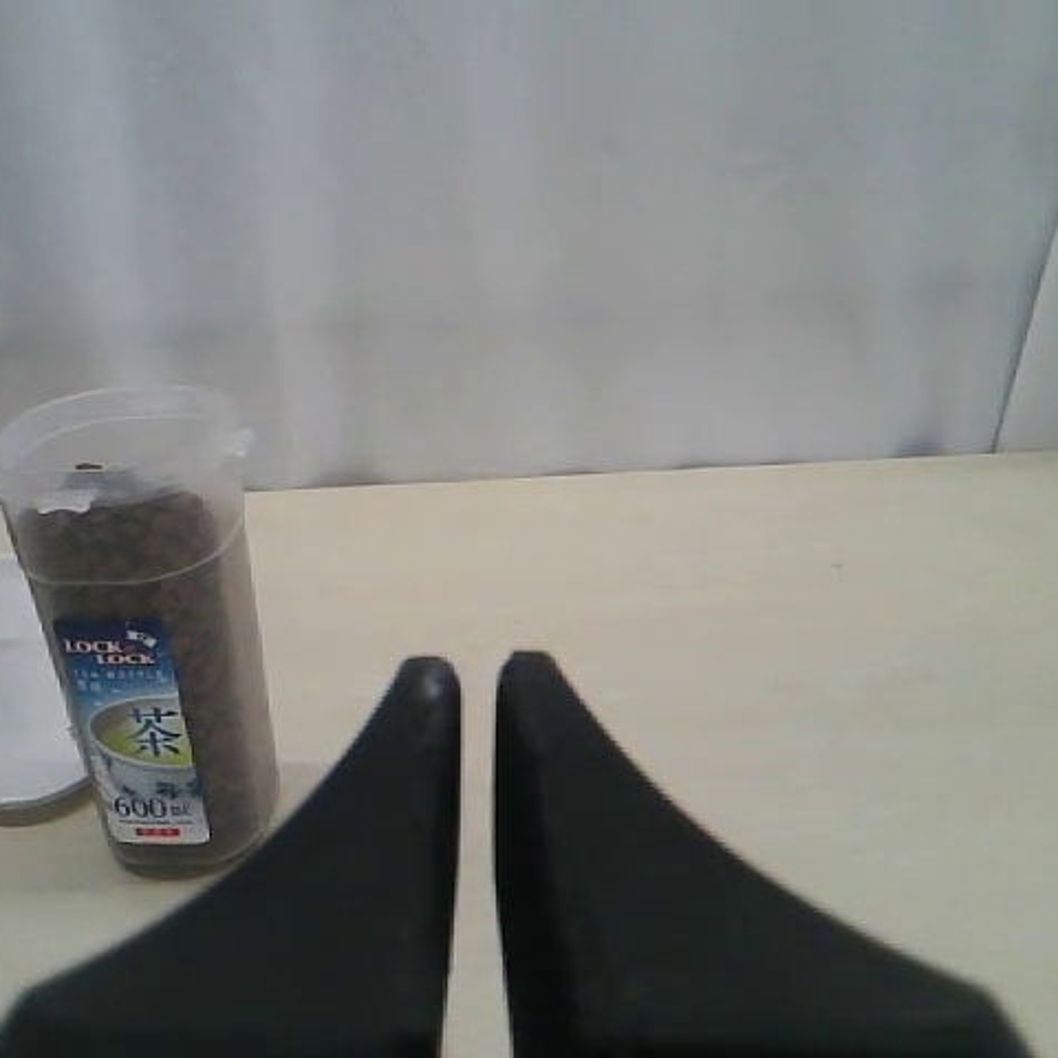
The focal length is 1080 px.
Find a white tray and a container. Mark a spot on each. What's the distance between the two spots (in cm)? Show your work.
White tray: at (9, 765), depth ≈ 47.9 cm
Container: at (117, 483), depth ≈ 33.5 cm
Offset across the image ≈ 15.2 cm
Depth offset = 47.9 - 33.5 = 14.4 cm
Distance = √(offset across the image² + depth offset²) = √(15.2² + 14.4²) = 20.9 cm
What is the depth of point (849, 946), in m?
0.063
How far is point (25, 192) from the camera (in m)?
0.647
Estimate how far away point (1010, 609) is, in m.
0.551
